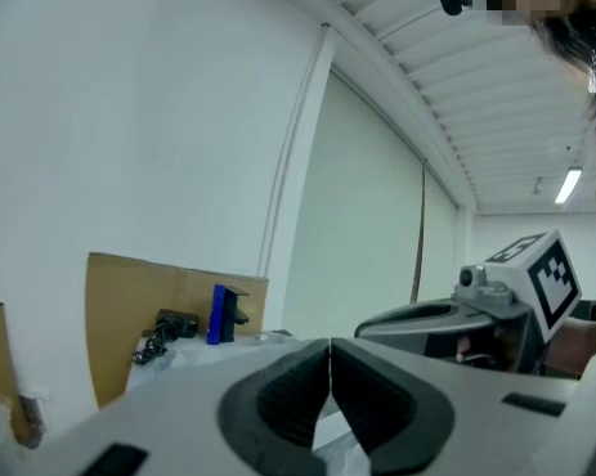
Give me the range from the camera to pixel (359,317). Round it. Answer: 133 centimeters from the camera.
So which is further, pixel (446,124) or pixel (204,103)? Answer: Farther: pixel (446,124)
Which is closest to the camera between pixel (303,263) and pixel (336,71)? Answer: I'd say pixel (303,263).
For the log: distance between pixel (204,103) and pixel (446,124)? Round it. Answer: approx 250 centimeters
How far does the camera sit from pixel (335,81)? Round it. Answer: Its depth is about 124 centimeters.
Say the depth of pixel (238,220). Round it. Answer: Around 72 centimeters.
